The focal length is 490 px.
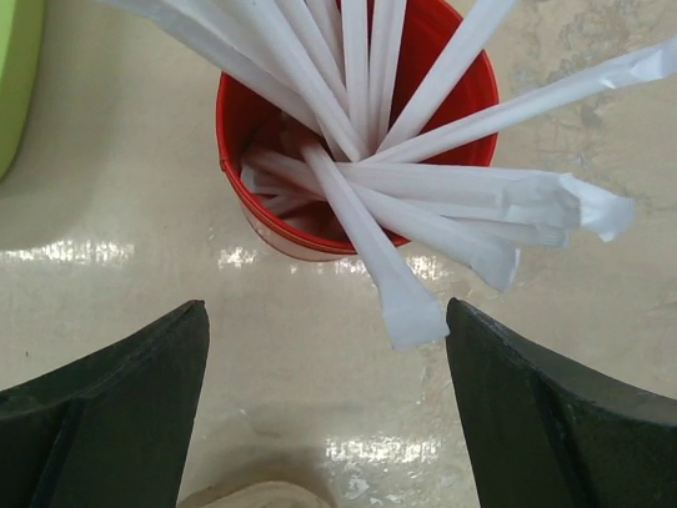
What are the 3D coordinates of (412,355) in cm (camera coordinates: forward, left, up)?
(33.4, -5.0, -6.8)

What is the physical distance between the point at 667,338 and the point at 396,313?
1.079 feet

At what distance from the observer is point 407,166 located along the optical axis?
0.641ft

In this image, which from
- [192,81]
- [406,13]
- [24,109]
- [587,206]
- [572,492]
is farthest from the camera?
[192,81]

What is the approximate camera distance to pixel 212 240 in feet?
1.043

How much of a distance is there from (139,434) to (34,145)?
28.0 centimetres

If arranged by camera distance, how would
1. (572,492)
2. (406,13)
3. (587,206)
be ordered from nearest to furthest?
(572,492) < (587,206) < (406,13)

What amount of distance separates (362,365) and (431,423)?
6.3 cm

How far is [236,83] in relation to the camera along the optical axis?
0.607 ft

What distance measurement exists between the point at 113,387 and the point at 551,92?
0.515 feet

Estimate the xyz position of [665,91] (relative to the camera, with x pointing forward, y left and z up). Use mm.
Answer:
(370, -246, 123)

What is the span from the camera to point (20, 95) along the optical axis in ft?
0.871

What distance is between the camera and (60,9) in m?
0.309

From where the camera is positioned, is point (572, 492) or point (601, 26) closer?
point (572, 492)

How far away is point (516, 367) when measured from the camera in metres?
0.093

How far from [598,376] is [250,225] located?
0.259 meters

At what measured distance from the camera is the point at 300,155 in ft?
0.837

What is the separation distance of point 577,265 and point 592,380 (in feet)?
0.973

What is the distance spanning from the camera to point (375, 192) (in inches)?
7.73

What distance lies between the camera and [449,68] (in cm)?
18.9

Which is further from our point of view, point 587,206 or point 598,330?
point 598,330

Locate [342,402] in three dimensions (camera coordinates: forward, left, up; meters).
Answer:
(0.326, -0.003, -0.098)
